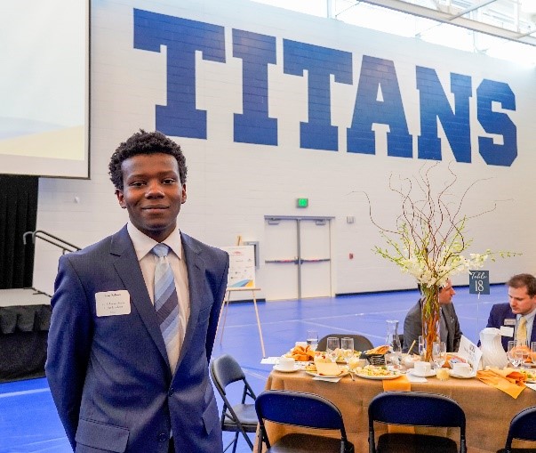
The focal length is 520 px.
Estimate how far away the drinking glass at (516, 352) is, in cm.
305.3
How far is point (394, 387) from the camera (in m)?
2.759
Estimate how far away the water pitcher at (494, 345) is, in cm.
304.3
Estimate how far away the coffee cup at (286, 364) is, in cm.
299.8
